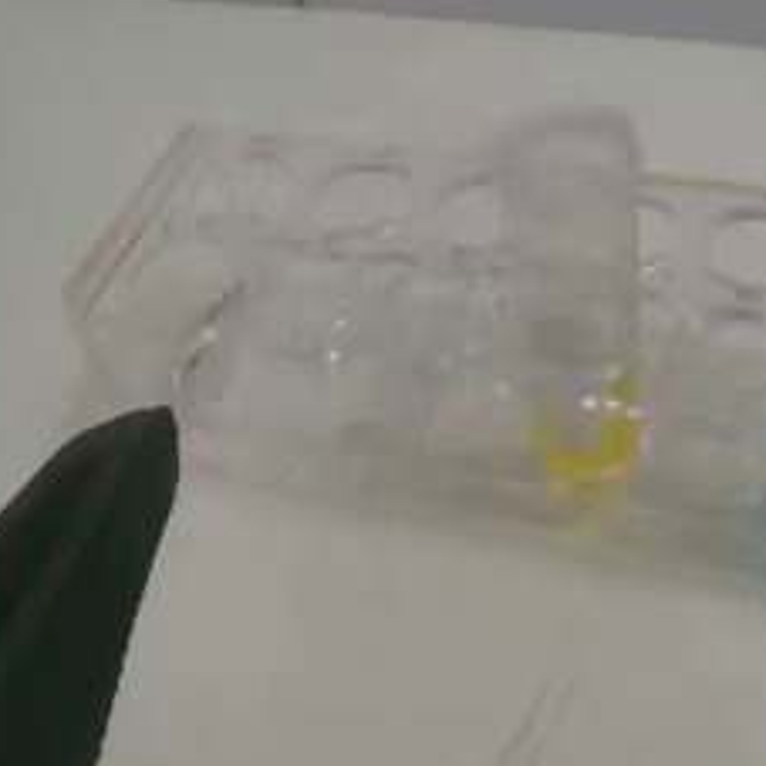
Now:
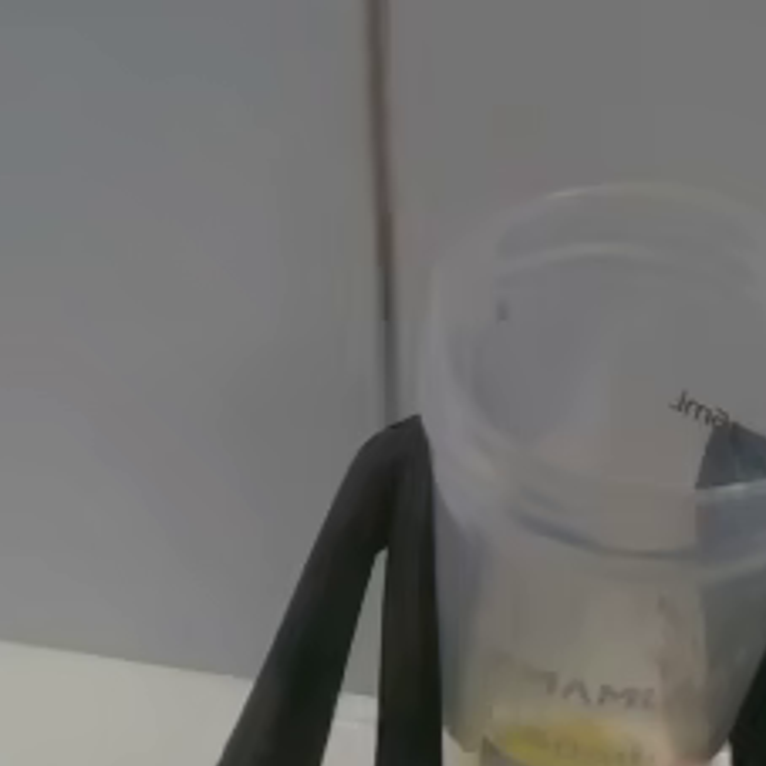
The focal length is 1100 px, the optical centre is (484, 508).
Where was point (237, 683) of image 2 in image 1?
out of view
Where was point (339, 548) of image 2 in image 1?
on the gripper
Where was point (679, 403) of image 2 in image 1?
out of view
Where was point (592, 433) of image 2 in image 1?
out of view
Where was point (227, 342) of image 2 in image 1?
out of view
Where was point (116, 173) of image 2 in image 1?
out of view
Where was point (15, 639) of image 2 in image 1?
out of view
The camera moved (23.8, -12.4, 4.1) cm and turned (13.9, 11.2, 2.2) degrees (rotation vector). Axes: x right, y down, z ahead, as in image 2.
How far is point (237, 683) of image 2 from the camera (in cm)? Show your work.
In image 1: out of view, so can't triangulate
Estimated depth ~ 42.8 cm
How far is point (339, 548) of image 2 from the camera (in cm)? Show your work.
In image 1: it moves with the camera, so can't triangulate
Estimated depth ~ 10.4 cm
